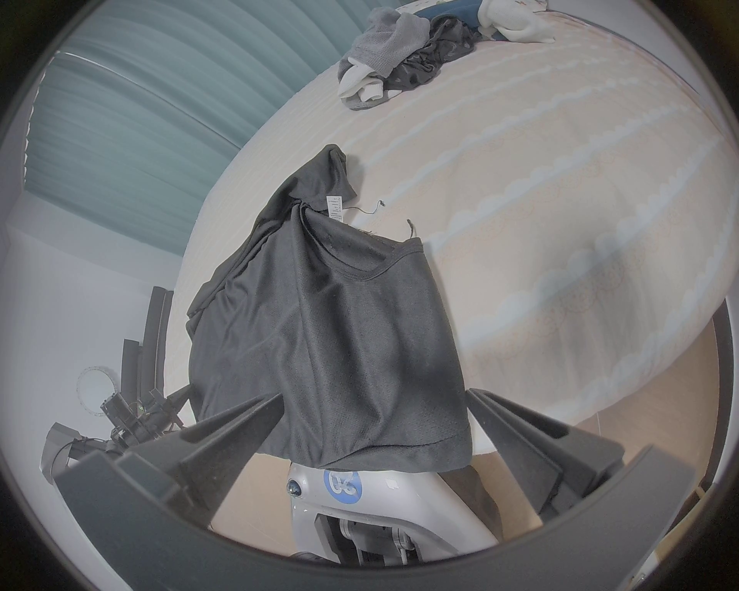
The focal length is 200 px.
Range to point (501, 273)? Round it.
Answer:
~0.12m
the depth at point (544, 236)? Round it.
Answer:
~0.11m
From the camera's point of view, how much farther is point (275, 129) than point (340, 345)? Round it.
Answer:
~0.43m
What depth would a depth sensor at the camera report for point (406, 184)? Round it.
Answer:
~0.18m
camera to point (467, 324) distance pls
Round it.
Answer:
~0.13m
